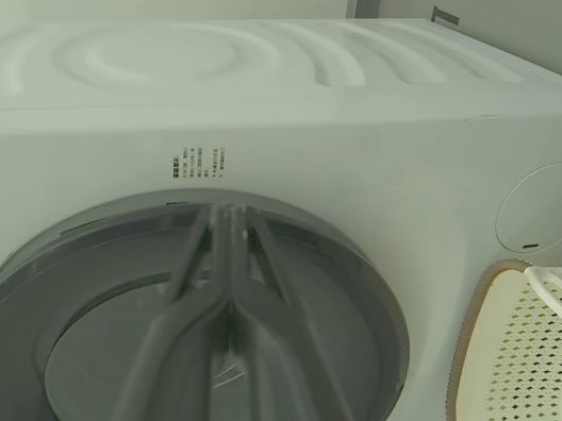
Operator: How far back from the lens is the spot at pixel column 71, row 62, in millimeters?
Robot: 528 mm
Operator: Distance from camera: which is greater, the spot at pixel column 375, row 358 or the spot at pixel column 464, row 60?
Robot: the spot at pixel column 464, row 60
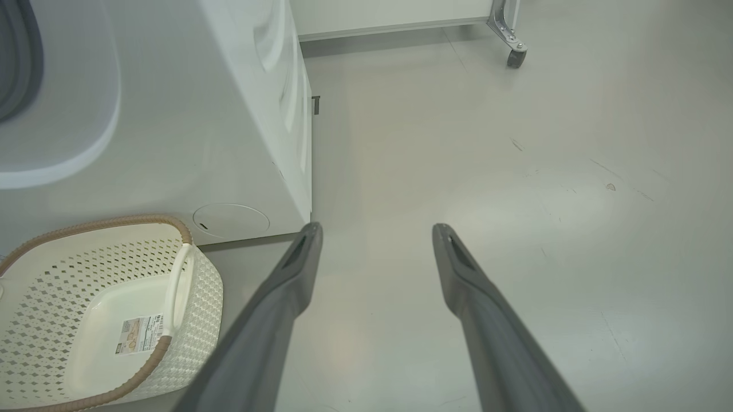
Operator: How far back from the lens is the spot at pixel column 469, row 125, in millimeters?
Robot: 655 mm
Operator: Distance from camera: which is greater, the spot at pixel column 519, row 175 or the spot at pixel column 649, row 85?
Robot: the spot at pixel column 649, row 85
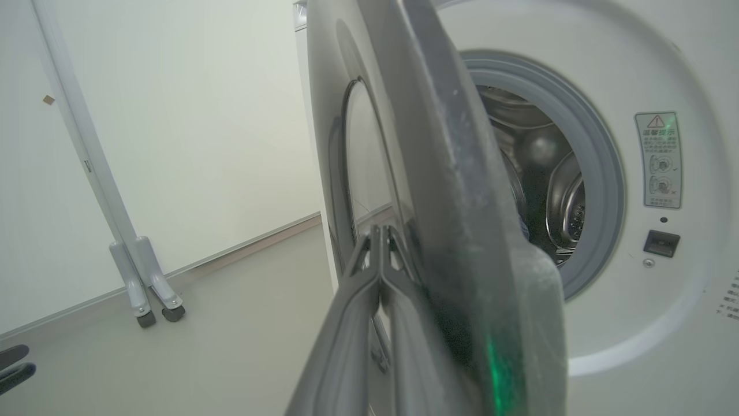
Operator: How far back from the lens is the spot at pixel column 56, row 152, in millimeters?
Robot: 694 mm
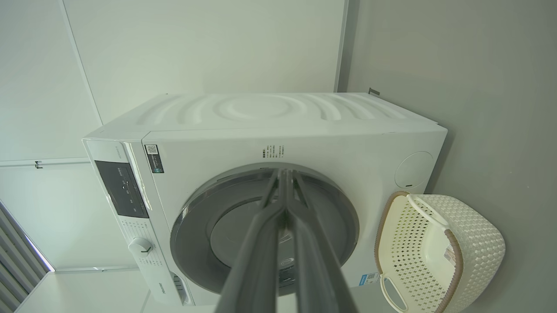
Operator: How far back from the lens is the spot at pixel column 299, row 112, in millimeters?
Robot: 570 mm
